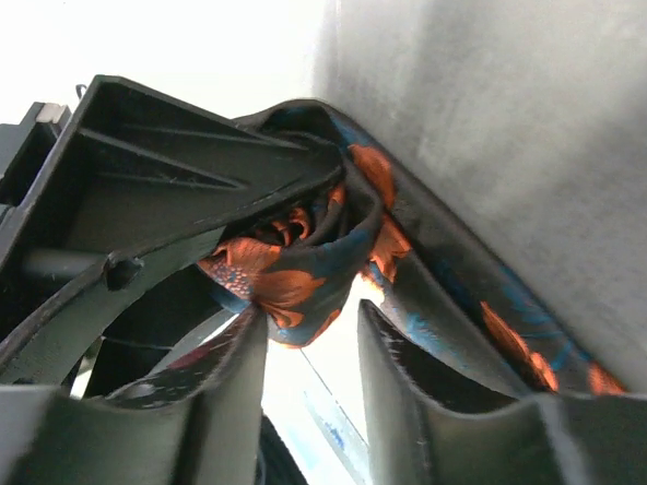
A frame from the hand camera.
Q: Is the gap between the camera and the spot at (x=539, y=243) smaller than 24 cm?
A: yes
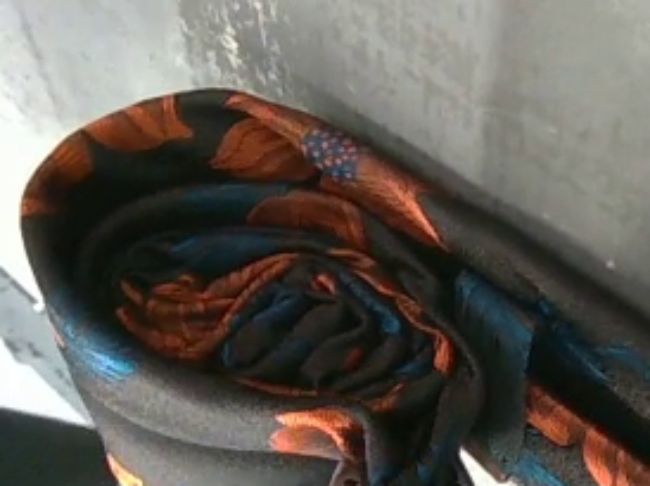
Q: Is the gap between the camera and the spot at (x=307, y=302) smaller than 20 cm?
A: yes
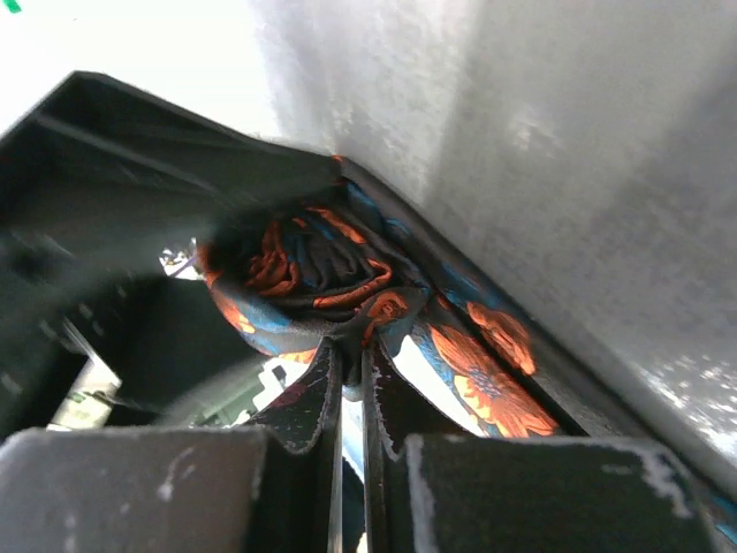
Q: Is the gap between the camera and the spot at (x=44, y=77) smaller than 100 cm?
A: yes
